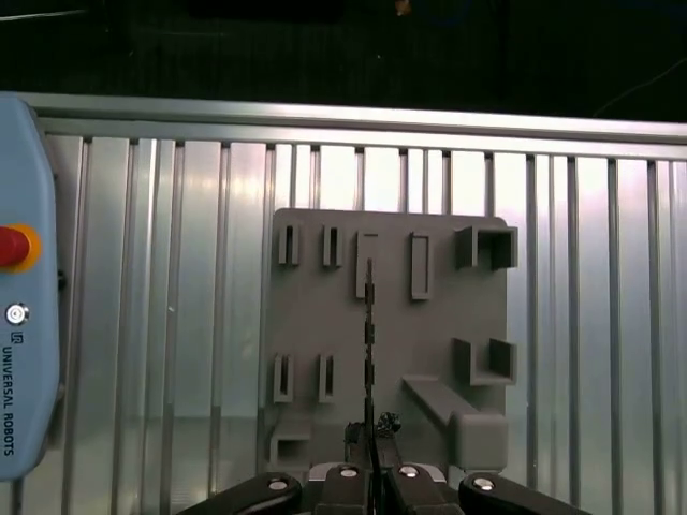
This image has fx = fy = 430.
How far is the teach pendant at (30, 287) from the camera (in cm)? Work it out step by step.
True size ≈ 27.7 cm
Endpoints: (30, 108), (30, 471)
Size in pixels = 471 − 108 = 363 px
Distance from the camera = focal length × true size ÷ size in pixels = 430 × 27.7 ÷ 363 = 32.8 cm
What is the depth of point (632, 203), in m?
0.394
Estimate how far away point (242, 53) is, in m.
1.166
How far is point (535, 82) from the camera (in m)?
1.206
